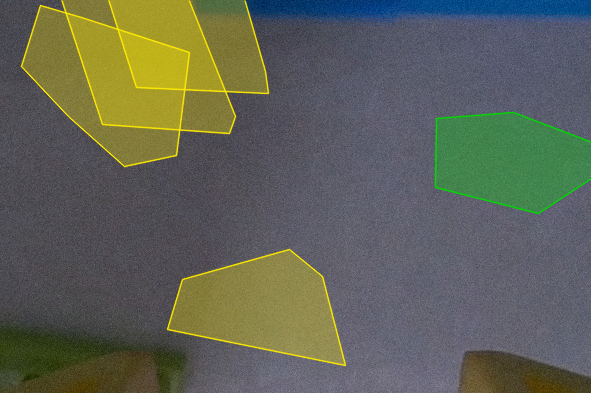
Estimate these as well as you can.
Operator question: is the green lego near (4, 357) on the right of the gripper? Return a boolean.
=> False
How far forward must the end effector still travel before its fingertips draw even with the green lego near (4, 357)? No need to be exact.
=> 8 centimetres.
